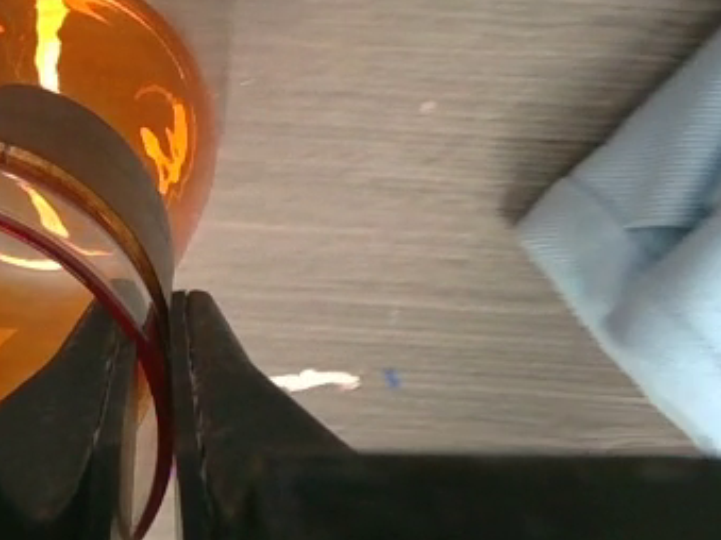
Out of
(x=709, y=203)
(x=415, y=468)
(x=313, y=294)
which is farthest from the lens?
(x=313, y=294)

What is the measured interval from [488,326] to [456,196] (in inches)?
1.71

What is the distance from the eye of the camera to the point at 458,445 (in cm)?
30.3

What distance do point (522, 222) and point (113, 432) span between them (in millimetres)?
191

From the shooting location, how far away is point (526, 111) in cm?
25.3

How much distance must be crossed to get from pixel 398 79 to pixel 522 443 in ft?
0.411

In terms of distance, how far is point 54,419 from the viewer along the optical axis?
0.085m

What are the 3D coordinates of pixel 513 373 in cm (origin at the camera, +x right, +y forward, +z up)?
(4.4, 29.2, -3.0)

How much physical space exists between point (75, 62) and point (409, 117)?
0.090m

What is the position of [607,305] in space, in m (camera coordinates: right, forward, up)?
(0.057, 0.235, -0.008)

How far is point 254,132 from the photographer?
0.245m

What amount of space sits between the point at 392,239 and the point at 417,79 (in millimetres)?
46

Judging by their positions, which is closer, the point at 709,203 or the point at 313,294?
the point at 709,203

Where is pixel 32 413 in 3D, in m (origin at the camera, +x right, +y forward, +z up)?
(-0.032, 0.087, -0.014)

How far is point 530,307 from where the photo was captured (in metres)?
0.282

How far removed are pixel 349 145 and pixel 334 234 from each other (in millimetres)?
27

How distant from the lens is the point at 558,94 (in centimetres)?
25.2

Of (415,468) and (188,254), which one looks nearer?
(415,468)

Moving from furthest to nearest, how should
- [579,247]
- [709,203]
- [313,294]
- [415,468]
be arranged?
[313,294] > [579,247] > [709,203] > [415,468]

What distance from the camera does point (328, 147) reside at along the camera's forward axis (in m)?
0.250

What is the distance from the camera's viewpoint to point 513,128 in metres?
0.254

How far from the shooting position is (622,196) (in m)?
0.236
